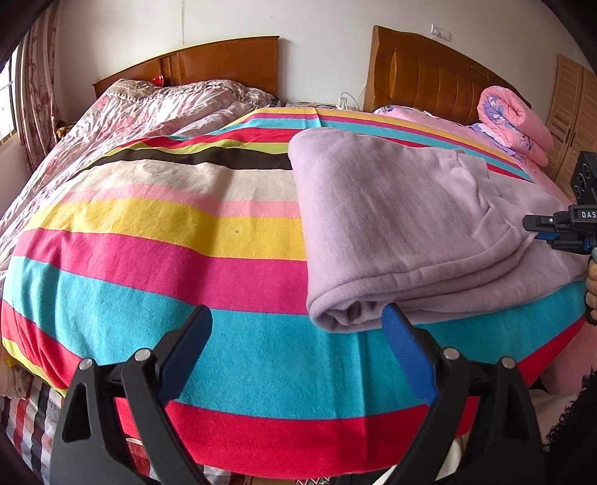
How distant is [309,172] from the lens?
0.183m

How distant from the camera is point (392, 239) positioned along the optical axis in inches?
5.34

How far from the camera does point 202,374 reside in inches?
4.29

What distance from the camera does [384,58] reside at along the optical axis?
3.413ft

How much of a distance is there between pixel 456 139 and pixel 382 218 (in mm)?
534

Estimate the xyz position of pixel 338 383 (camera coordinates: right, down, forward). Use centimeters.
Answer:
(2.3, 7.5, 11.0)

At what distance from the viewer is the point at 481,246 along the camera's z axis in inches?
5.62

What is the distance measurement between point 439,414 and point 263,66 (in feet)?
5.425

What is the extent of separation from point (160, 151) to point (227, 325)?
27.0 centimetres

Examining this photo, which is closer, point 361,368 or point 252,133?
point 361,368

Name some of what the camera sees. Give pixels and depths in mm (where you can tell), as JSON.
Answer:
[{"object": "striped blanket", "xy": [168, 269], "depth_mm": 146}, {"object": "lilac pants", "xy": [392, 220], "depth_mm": 147}, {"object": "wooden headboard", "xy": [428, 71], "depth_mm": 1028}, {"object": "rolled pink quilt", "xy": [511, 119]}, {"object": "crumpled floral quilt", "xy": [149, 108], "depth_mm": 954}]

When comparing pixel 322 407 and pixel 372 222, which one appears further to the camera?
pixel 372 222

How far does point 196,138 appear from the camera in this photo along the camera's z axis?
34.4cm

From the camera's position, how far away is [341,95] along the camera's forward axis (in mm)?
1348

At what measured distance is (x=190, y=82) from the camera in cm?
116.2

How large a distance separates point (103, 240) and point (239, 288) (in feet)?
0.443

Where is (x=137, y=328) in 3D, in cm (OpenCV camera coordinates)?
(-10.0, 5.2, 11.4)

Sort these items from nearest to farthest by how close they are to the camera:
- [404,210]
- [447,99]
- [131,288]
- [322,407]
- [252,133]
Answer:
1. [322,407]
2. [131,288]
3. [404,210]
4. [252,133]
5. [447,99]
